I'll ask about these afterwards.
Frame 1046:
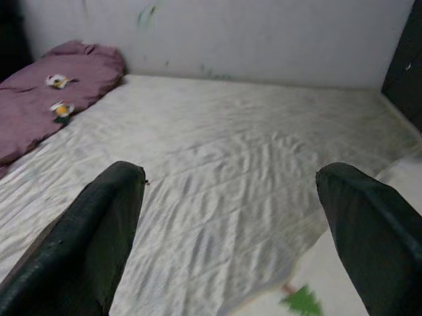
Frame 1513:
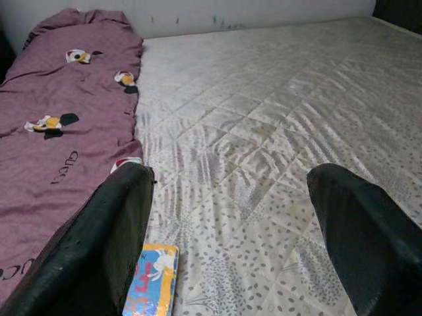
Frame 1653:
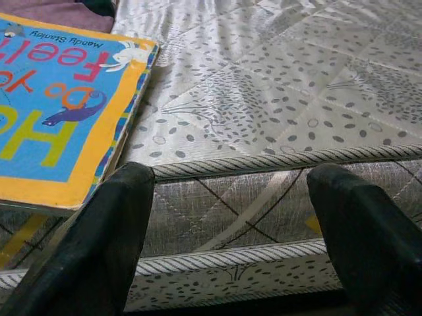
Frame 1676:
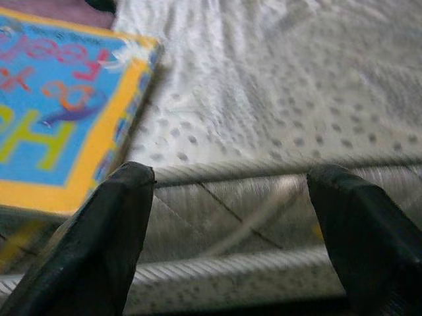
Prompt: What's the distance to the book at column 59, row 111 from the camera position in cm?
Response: 18.6 cm.

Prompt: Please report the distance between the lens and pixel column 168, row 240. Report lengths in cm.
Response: 17.8 cm.

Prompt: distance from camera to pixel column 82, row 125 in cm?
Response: 18.0 cm.

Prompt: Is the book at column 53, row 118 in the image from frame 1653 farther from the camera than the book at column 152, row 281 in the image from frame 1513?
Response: No.

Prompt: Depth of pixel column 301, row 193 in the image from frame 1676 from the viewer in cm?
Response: 17.7 cm.

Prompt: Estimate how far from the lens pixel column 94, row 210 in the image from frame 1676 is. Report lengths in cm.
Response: 6.3 cm.

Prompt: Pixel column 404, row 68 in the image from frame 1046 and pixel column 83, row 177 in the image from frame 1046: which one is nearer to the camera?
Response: Pixel column 83, row 177 in the image from frame 1046.

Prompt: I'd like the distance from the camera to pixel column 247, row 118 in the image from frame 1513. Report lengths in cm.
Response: 73.8 cm.

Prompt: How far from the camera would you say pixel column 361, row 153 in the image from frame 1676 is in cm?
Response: 18.9 cm.

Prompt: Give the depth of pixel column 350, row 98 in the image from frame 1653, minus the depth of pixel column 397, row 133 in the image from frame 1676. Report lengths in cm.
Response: 3.7 cm.

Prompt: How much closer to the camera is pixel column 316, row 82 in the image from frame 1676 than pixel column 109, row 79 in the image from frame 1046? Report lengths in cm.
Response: 93.5 cm.

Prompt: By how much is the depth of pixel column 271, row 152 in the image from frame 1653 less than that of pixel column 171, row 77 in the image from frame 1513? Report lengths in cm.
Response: 75.3 cm.

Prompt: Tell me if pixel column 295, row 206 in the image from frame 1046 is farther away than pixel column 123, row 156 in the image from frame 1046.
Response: No.

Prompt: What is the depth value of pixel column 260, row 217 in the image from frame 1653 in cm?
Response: 18.9 cm.

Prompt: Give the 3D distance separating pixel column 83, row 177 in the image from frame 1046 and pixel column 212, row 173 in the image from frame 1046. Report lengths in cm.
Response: 33.4 cm.

